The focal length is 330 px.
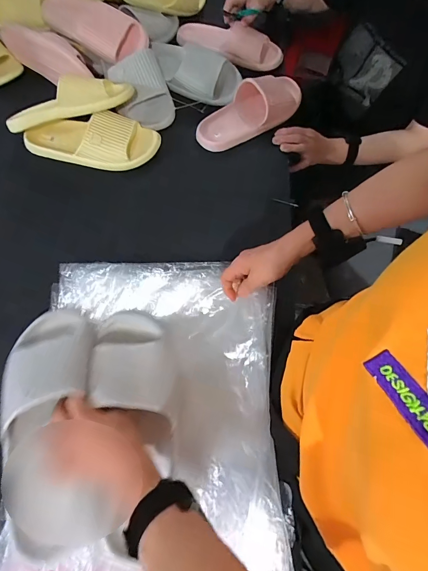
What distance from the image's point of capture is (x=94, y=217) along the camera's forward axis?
0.579 meters

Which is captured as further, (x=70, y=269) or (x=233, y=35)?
(x=233, y=35)

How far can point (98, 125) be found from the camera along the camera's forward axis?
586mm

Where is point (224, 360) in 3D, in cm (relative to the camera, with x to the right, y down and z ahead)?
(1.3, 9.9, 48.2)

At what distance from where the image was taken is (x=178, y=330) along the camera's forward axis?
0.495 meters

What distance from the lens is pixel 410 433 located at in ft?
0.518

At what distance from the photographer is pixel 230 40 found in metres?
0.718

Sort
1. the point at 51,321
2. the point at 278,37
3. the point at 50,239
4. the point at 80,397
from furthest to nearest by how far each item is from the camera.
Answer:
1. the point at 278,37
2. the point at 50,239
3. the point at 51,321
4. the point at 80,397

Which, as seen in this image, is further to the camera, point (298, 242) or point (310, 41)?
point (310, 41)

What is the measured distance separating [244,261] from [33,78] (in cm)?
69.3

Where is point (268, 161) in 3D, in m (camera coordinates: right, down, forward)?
(0.110, -0.261, 0.655)

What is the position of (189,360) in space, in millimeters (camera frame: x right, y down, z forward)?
(-36, 99, 481)

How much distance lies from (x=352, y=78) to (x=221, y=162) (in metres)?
0.460

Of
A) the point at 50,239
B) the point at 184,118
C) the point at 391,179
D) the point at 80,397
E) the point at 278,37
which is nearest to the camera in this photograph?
the point at 391,179

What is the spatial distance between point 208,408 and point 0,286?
411 mm

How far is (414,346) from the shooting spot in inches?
6.74

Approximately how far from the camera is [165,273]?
20.16 inches

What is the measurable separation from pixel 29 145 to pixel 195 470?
2.085 ft

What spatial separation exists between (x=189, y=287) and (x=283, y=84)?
51.4 cm

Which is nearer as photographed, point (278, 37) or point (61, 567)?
point (61, 567)

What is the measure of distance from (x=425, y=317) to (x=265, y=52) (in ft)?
2.671

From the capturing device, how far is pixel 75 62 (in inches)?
24.19

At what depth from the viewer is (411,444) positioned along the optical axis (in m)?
0.155
